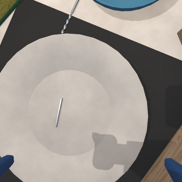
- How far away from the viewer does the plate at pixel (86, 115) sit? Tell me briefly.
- Roughly 0.207 m from the viewpoint.
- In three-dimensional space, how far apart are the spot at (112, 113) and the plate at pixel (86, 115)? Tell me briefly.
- About 0.038 m, straight-line.
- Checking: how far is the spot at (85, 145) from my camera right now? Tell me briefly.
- Approximately 0.207 m.
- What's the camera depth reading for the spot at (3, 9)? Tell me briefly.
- Close to 0.218 m.
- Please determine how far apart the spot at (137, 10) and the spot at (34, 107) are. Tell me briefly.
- Around 0.205 m, point to point.
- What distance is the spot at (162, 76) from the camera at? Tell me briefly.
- Looks like 0.195 m.
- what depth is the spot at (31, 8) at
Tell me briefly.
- Roughly 0.228 m from the viewpoint.
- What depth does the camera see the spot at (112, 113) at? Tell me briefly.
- About 0.201 m.
